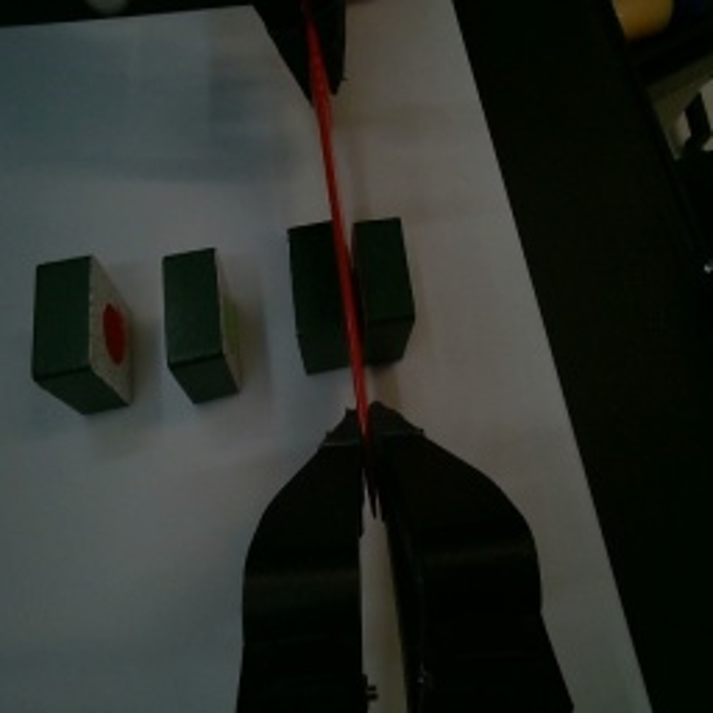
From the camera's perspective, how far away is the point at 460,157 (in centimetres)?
22.0

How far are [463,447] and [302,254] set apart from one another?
8.9cm

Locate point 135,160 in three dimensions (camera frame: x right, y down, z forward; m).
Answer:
(-0.109, -0.075, 0.209)

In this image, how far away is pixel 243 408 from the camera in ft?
0.59

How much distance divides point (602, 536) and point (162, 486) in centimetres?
17.9

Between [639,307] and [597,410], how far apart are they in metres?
0.05

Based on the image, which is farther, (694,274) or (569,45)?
(569,45)

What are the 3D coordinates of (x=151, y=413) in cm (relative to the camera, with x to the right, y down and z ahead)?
(-8.5, 1.5, 17.7)

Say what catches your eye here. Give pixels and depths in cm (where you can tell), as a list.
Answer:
- sushi roll (316, 288): 15.6 cm
- red knife (346, 282)
- white board (168, 140): 21.3 cm

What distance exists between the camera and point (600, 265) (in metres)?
0.21

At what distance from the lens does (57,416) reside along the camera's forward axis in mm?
175

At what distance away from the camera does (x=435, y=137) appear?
22.2cm

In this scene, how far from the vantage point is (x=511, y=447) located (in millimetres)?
182

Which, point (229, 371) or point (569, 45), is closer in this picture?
point (229, 371)

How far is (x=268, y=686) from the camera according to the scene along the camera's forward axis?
6.6 centimetres

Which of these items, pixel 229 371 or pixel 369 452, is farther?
pixel 229 371

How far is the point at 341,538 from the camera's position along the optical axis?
0.08 metres

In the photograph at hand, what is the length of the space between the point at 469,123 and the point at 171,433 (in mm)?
186
